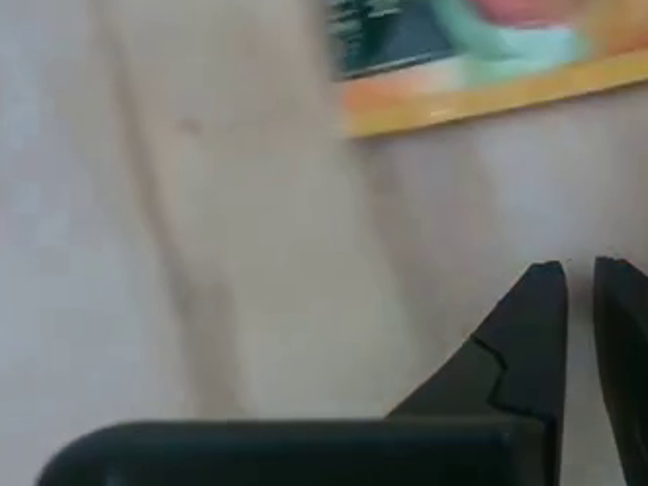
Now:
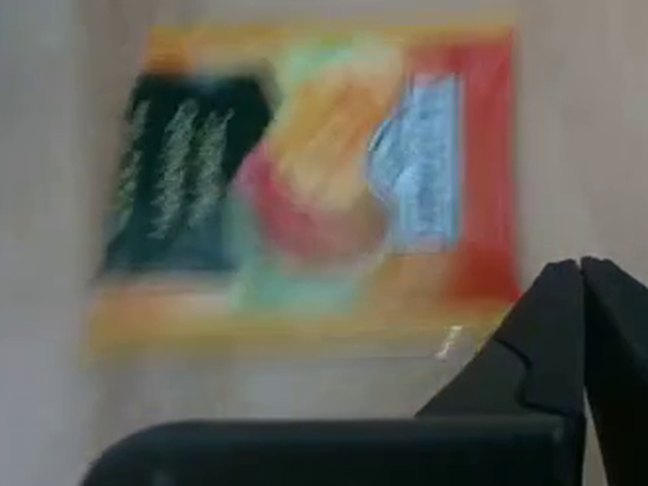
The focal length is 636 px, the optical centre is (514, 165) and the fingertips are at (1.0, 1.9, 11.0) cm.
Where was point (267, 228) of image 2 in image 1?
[475, 1]
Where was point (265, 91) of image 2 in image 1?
out of view
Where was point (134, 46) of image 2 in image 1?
out of view
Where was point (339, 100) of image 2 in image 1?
out of view
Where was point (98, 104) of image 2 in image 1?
out of view
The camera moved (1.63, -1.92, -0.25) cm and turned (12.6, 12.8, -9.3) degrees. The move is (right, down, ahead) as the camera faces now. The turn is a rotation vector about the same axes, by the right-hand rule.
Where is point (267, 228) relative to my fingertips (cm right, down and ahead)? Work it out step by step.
Match in image 1: (475, 1)
Lens distortion: small
Without the rotation = (475, 1) rotated by (-12.6, -12.8, 9.3) degrees = (348, 125)
Disparity in y = 125 - 228 = -103 px
Pixels from centre = 125 - 165 = -40 px
Depth = (focal length · move down - pixels from centre · move ahead) / disparity = (636 · (-1.92) - (-40) · (-0.25)) / (-103) = (-1221.12 - 10) / (-103) = -1231.12 / (-103) = 12.0 cm
Right of the camera = (x - centre x) · depth / focal length = (267 - 514) · 12.0 / 636 = -4.7 cm
Down from the camera = (y - centre y) · depth / focal length = (228 - 165) · 12.0 / 636 = 1.2 cm
Offset = (right, down, depth) - fingertips = (-4.7, 1.2, 12.0) - (1.0, 1.9, 11.0) = (-5.7, -0.7, 1.0) cm
Would the fingertips close on that exact spot? no
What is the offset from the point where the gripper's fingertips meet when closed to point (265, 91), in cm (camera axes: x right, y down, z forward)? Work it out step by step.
Match in image 1: out of view, so can't triangulate
Depth ≈ 13.1 cm
Right of the camera = (x - centre x) · depth / focal length = (265 - 514) · 13.1 / 636 = -5.1 cm
Down from the camera = (y - centre y) · depth / focal length = (91 - 165) · 13.1 / 636 = -1.5 cm
Offset = (right, down, depth) - fingertips = (-5.1, -1.5, 13.1) - (1.0, 1.9, 11.0) = (-6.1, -3.4, 2.1) cm
Would the fingertips close on that exact spot? no
